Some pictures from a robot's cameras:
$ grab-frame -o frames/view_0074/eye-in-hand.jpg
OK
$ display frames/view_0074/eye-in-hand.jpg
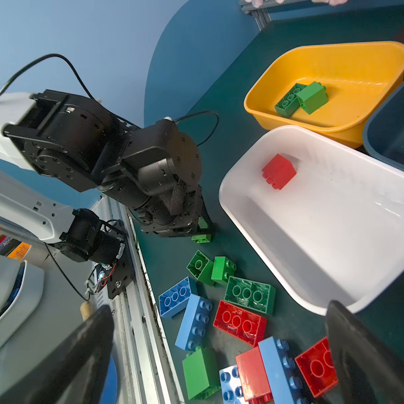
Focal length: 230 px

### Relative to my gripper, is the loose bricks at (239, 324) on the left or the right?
right

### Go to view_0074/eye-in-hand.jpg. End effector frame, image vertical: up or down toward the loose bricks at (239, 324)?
down

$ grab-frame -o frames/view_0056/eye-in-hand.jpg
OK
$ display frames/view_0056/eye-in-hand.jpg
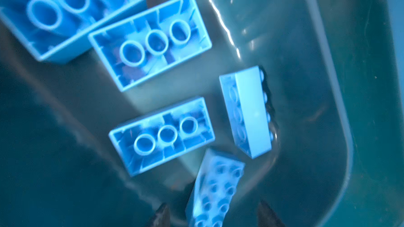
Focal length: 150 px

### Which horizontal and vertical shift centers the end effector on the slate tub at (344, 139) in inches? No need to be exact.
4 to the right / 1 up

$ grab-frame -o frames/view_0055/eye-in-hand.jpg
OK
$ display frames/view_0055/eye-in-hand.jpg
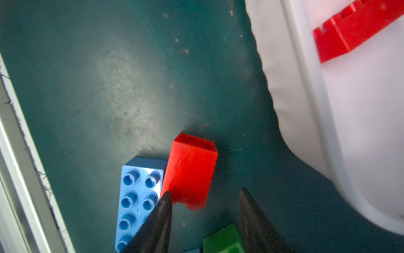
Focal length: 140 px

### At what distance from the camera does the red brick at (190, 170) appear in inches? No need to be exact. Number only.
4

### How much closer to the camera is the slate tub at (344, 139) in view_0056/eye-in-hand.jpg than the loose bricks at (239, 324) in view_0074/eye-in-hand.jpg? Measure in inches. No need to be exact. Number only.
7

